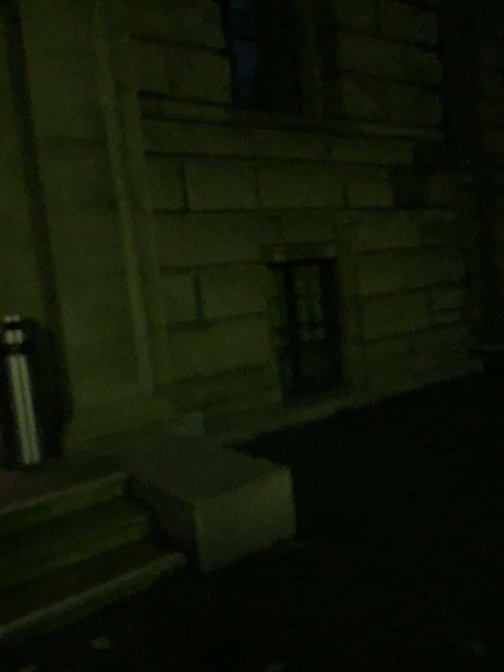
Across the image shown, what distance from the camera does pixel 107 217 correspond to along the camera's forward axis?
444cm

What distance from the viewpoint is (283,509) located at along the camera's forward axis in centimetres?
338

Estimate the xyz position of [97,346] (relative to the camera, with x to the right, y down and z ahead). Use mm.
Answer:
(-1182, 138, 4383)

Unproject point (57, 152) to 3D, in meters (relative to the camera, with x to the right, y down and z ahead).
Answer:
(-1.43, -1.30, 4.22)

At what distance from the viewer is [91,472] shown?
3.65 meters

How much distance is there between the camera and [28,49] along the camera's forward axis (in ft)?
13.6

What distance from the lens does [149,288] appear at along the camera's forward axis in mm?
4984

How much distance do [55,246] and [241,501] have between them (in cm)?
233

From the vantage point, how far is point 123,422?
4520mm

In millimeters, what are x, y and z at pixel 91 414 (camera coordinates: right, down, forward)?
(-1206, 653, 4324)

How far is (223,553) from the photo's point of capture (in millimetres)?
3117

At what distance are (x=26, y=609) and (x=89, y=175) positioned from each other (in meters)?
2.98

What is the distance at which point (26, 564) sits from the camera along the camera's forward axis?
2957 mm

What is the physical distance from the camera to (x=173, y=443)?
13.2ft
